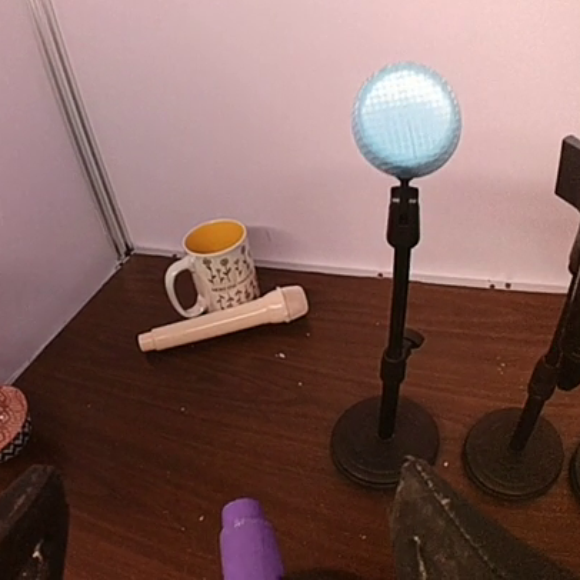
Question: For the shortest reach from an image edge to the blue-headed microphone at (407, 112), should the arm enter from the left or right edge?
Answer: right

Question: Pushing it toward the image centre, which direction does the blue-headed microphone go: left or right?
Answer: left

